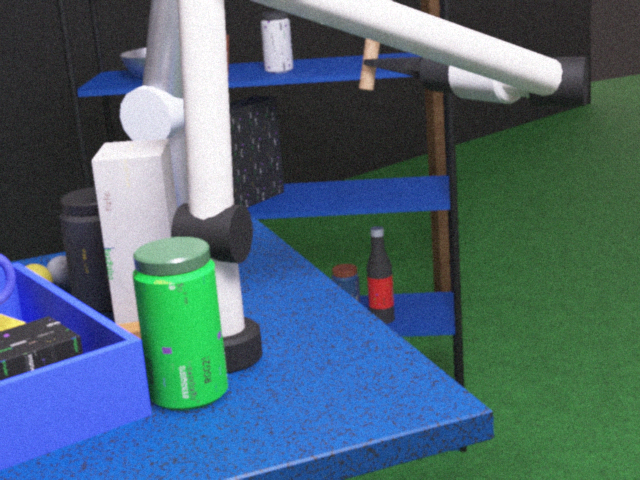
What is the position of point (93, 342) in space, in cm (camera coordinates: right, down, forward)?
(-21.9, 9.9, 107.5)

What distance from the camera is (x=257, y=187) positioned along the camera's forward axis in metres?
2.586

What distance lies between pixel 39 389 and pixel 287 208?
1.609 meters

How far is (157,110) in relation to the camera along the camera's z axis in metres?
1.320

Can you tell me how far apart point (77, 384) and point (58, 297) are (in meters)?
0.177

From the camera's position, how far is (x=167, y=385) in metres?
1.014

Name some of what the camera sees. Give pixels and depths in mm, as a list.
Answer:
- box (132, 210): 1160 mm
- jar (179, 323): 992 mm

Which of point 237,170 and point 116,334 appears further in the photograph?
point 237,170

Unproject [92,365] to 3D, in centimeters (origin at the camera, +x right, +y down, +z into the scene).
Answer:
(-20.0, 11.0, 97.6)

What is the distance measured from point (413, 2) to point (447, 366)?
246.5 cm

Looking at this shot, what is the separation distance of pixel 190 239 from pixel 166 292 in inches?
2.70

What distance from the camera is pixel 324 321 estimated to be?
120.2 cm

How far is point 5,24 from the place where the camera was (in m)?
3.850

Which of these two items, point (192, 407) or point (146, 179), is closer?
point (192, 407)

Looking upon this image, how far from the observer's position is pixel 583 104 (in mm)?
1282

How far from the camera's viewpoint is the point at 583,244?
13.078 ft

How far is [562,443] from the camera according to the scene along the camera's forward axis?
266.7cm

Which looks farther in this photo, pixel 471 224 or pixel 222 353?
pixel 471 224
